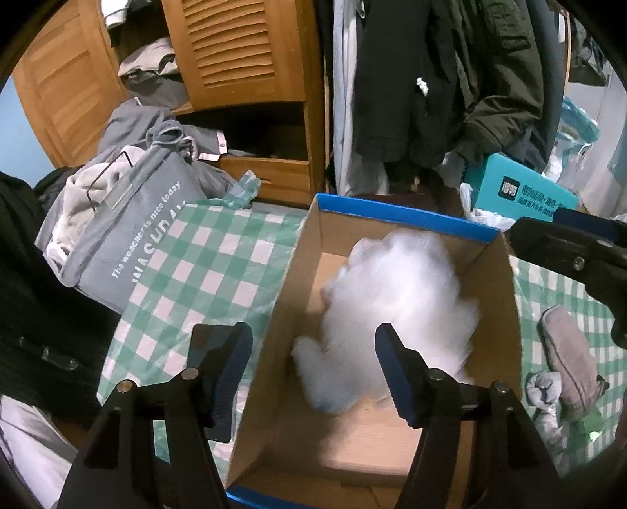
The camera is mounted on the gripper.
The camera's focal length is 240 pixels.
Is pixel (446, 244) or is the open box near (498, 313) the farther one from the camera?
pixel (446, 244)
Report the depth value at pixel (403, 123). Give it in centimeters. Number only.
41.9
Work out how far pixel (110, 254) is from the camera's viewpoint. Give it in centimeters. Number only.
30.0
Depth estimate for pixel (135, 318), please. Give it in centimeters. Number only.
29.8
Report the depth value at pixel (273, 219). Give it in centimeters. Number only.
37.8
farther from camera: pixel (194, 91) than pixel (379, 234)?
Yes
